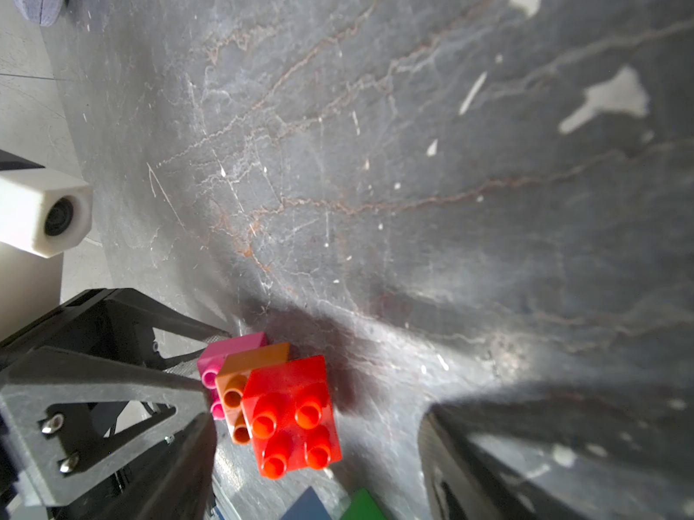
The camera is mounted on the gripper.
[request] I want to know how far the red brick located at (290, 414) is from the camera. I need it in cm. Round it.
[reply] 11 centimetres
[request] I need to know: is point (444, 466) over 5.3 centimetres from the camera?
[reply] yes
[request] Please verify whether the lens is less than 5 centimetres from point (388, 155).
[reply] no
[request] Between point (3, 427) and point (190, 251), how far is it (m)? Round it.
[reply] 0.12 metres
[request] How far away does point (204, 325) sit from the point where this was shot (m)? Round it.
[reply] 0.17 metres
